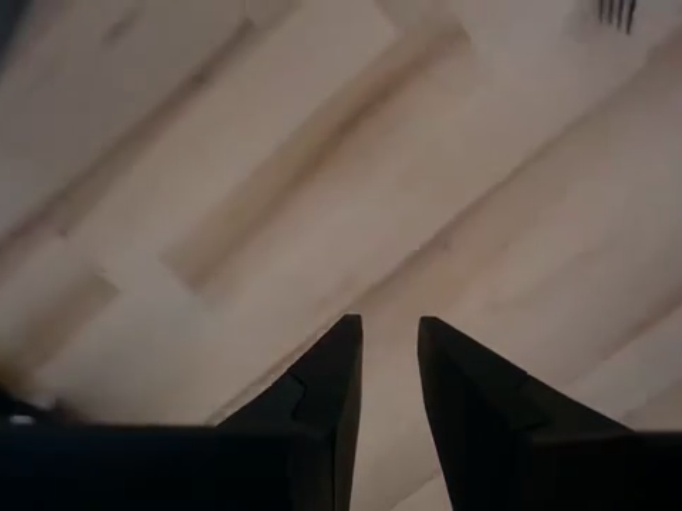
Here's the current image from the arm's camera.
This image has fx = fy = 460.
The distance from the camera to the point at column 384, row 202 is 25.4 cm.
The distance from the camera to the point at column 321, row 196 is 25.2 cm.
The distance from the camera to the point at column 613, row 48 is 23.5 cm.
